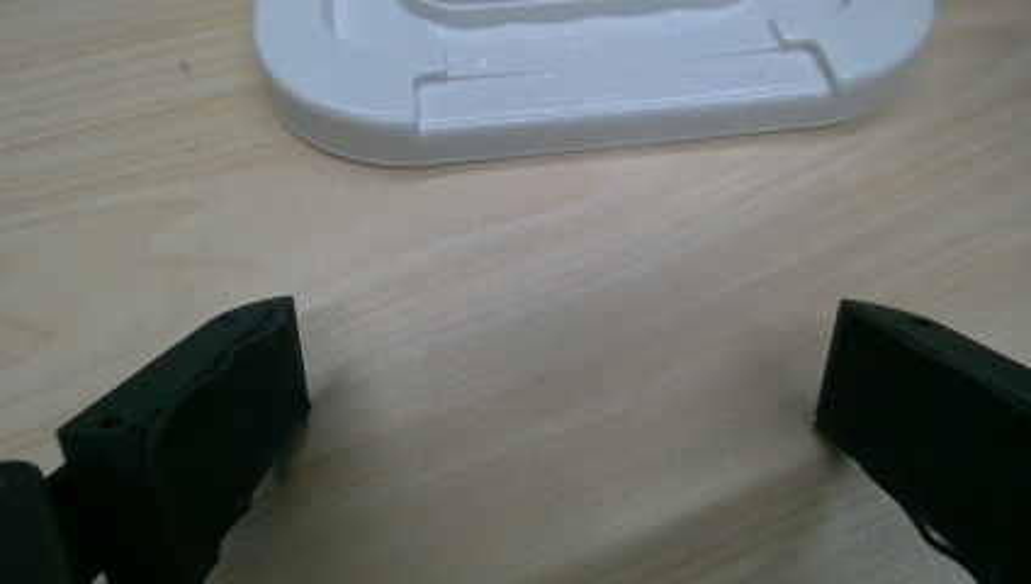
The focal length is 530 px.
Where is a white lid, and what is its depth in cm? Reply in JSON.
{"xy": [417, 81], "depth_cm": 11.6}
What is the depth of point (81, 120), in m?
0.128
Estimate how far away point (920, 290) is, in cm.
10.8
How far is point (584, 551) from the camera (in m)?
0.086
